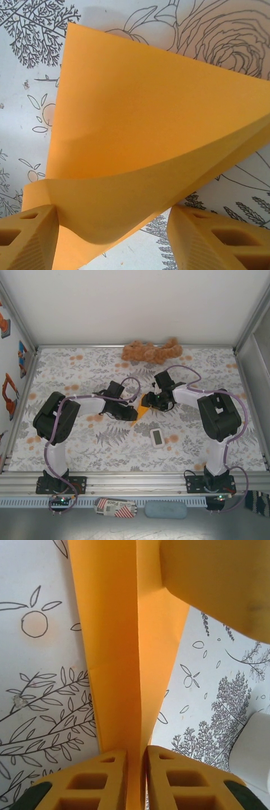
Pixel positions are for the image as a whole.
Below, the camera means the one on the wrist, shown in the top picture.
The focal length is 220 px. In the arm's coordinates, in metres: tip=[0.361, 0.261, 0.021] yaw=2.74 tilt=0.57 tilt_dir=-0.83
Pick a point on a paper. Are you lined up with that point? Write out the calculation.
Paper: at (159, 129)
Going straight down, the gripper lands at: (116, 214)
Gap right in the image ≈ 0.015 m
Gap up in the image ≈ 0.037 m
Image right, in the arm's axes = (cos(yaw), sin(yaw)) = (cos(2.74), sin(2.74)) = (-0.920, 0.391)
Image up, in the arm's axes = (-sin(yaw), cos(yaw)) = (-0.391, -0.920)
Move = gap right × image right + gap up × image up = 0.015 × (-0.920, 0.391) + 0.037 × (-0.391, -0.920) = (-0.028, -0.028) m
New position = tip + move = (0.361, 0.261) + (-0.028, -0.028) = (0.333, 0.233) m
Length of the move = √((-0.028)² + (-0.028)²) = 0.040 m
Lined up (within 0.02 m)? 0.040 ≥ 0.02, so no
